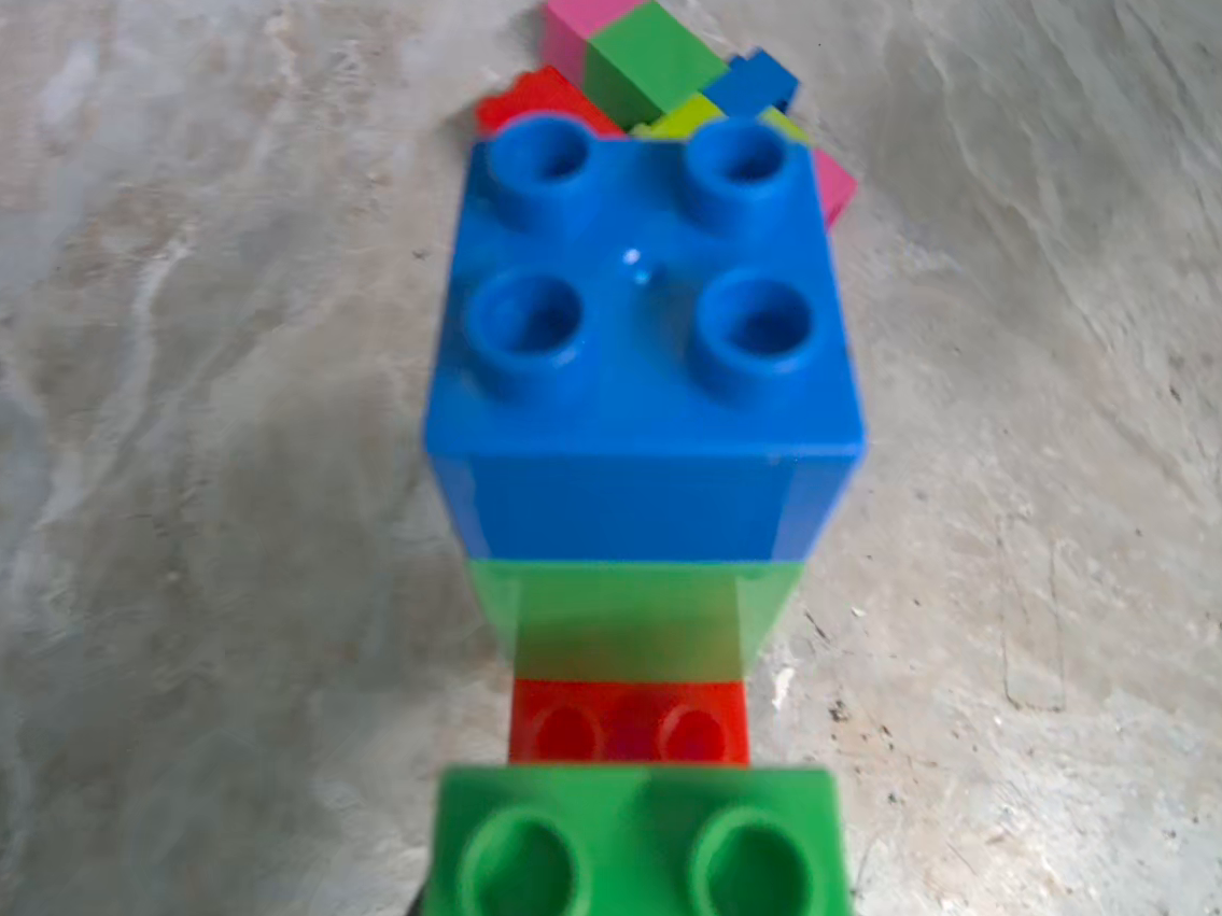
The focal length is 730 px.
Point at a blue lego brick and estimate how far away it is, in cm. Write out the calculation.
Location: (645, 420)
Edges: (440, 337), (846, 342)
Apparent span = sqrt((846 - 440)^2 + (342 - 337)^2) = 406 px
Actual span: about 3.3 cm
Distance = focal length * actual span / apparent span = 730 * 3.3 / 406 = 5.9 cm
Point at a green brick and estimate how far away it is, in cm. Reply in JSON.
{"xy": [637, 900], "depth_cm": 5.3}
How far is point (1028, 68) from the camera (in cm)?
31.5
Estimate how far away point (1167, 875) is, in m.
0.199
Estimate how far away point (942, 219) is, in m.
0.277
